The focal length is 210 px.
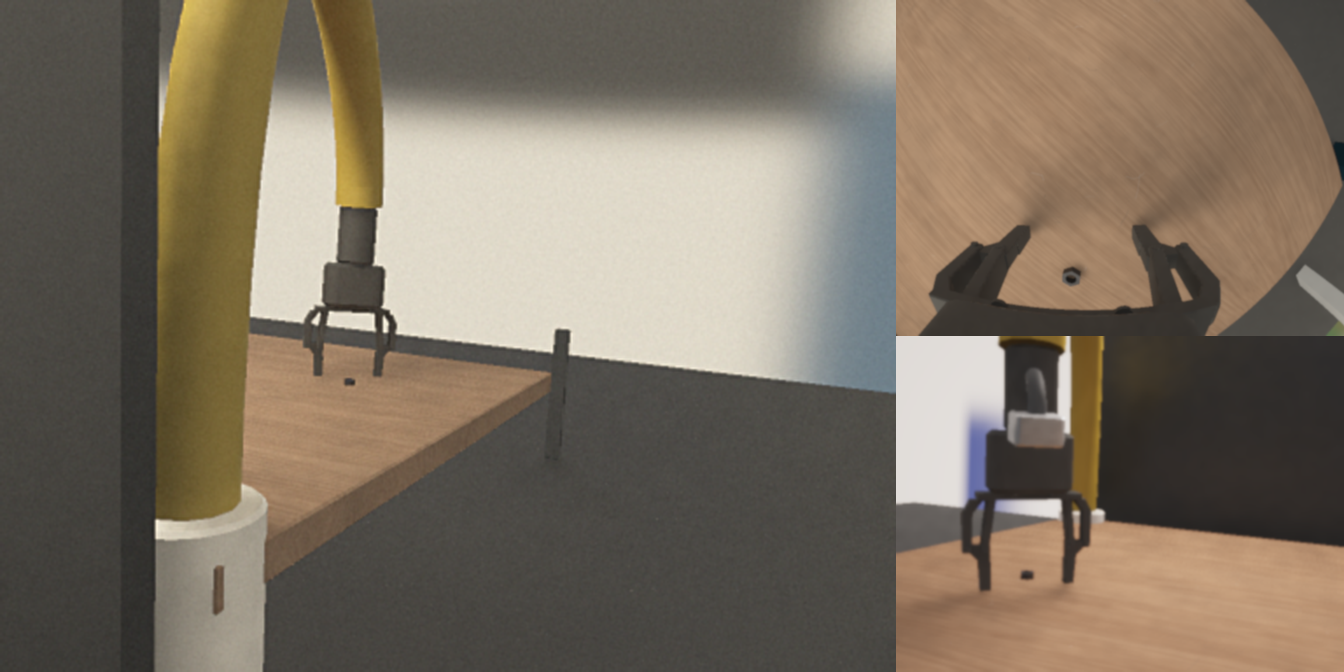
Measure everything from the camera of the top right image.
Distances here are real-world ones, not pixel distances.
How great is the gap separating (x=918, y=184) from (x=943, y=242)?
0.055 meters

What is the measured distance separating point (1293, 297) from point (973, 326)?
1921 millimetres

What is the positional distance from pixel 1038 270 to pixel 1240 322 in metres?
1.521

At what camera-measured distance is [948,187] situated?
0.401 feet

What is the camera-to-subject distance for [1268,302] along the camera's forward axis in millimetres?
979

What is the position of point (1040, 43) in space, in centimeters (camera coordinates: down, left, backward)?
(-8.2, 5.0, -11.5)

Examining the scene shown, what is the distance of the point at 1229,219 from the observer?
145 millimetres

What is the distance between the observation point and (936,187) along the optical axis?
121 millimetres

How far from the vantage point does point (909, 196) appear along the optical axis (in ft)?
0.389

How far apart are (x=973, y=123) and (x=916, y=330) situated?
1.147ft

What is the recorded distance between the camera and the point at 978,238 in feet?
0.427

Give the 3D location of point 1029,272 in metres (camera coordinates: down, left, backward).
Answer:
(0.080, 0.066, -0.138)

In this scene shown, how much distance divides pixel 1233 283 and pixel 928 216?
276mm

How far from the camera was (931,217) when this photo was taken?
124mm

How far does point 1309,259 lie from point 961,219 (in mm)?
1782

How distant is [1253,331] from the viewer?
1.026m

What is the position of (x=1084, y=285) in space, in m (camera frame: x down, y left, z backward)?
(0.090, 0.024, -0.143)

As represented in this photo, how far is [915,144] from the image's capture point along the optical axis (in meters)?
0.114
